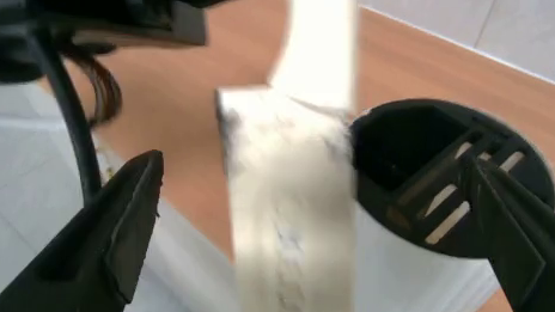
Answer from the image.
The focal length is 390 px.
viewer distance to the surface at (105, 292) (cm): 8
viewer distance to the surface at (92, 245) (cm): 8
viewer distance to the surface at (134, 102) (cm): 61
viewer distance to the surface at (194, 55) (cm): 71
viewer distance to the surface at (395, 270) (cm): 23
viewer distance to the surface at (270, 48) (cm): 72
